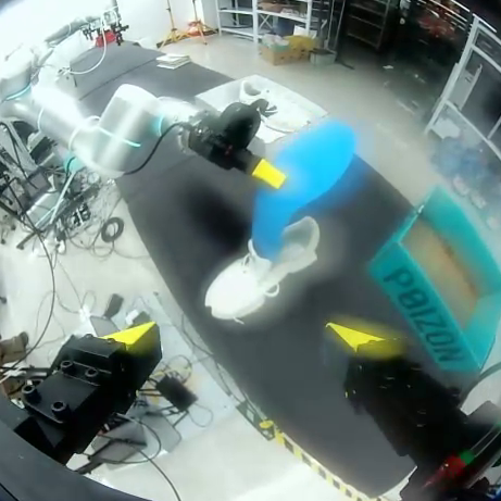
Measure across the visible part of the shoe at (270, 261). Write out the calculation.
Physical span: about 27.2 cm
Opposite edges: (212, 313), (315, 222)
Apparent span = sqrt((315 - 212)^2 + (313 - 222)^2) = 137 px
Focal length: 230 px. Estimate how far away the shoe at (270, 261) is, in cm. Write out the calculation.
Distance = focal length * physical span / apparent span = 230 * 27.2 / 137 = 45.7 cm
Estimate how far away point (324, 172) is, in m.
0.27
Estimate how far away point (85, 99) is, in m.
1.01
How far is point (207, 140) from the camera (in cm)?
32.0
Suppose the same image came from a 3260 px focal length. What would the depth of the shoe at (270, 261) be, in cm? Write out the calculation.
Distance = focal length * physical span / apparent span = 3260 * 27.2 / 137 = 647.2 cm
